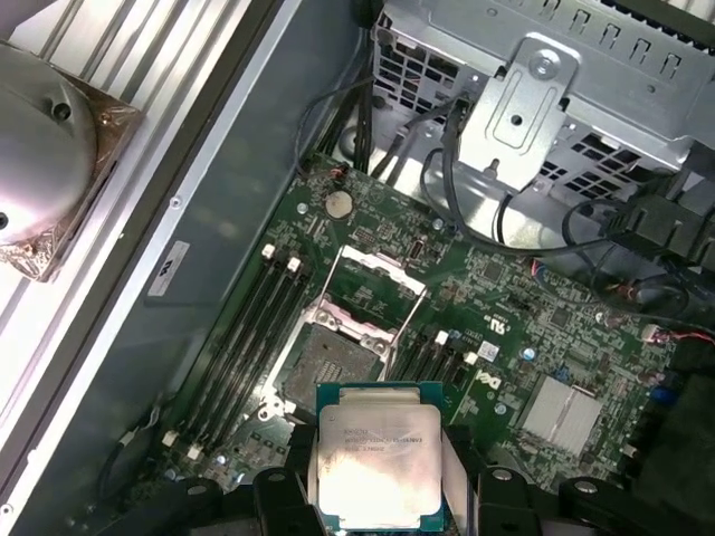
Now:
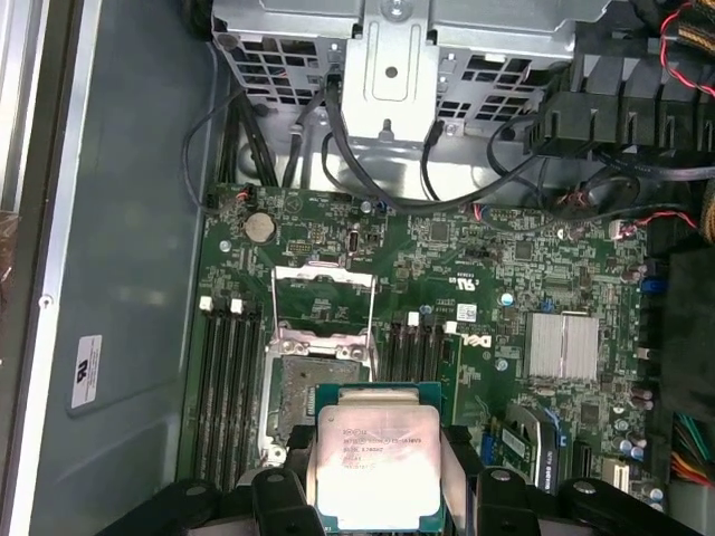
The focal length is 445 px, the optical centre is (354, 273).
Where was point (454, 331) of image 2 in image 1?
[472, 362]
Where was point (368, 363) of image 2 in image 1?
[385, 359]
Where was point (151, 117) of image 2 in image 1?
[299, 78]
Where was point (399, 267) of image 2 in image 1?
[445, 288]
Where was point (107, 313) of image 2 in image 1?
[201, 228]
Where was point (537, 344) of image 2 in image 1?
[539, 404]
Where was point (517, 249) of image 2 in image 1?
[555, 314]
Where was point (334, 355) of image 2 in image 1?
[358, 341]
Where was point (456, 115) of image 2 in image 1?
[549, 175]
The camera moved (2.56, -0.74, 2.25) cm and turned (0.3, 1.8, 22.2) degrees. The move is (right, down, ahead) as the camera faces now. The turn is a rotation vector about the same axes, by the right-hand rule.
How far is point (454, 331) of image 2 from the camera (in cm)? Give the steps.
Same point in image 1: (472, 362)
Lens distortion: small
With the camera's turn undone = (472, 362) rotated by (-0.3, -1.8, -22.2) degrees = (483, 315)
Disparity in x = 483 - 454 = 29 px
Pixels from centre = 483 - 354 = 129 px
Depth = (focal length × move right - pixels from centre × move ahead) / disparity = (445 × 2.56 - 129 × 2.25) / 29 = (1139.2 - 290.25) / 29 = 848.95 / 29 = 29.3 cm
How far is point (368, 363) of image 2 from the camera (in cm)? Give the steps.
Same point in image 1: (385, 359)
Lens distortion: small
With the camera's turn undone = (385, 359) rotated by (-0.3, -1.8, -22.2) degrees = (402, 346)
Disparity in x = 402 - 368 = 34 px
Pixels from centre = 402 - 354 = 48 px
Depth = (focal length × move right - pixels from centre × move ahead) / disparity = (445 × 2.56 - 48 × 2.25) / 34 = (1139.2 - 108) / 34 = 1031.2 / 34 = 30.3 cm
